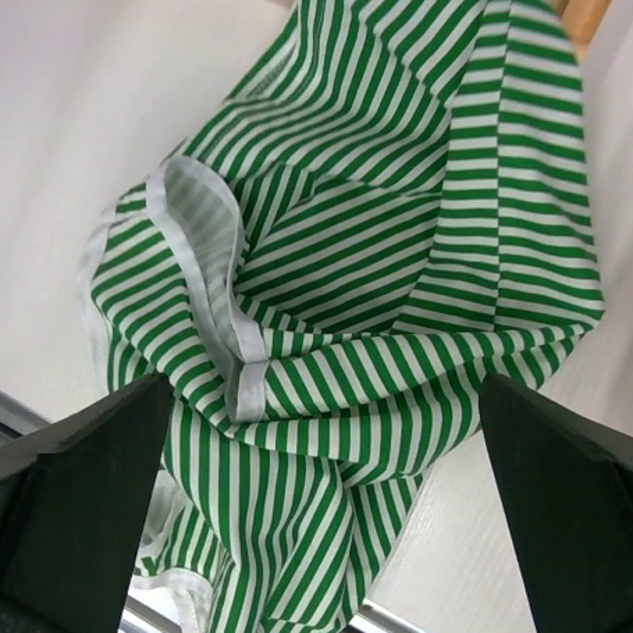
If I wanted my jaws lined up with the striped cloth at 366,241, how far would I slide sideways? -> 2.3 cm right
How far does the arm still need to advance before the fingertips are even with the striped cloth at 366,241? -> about 15.0 cm
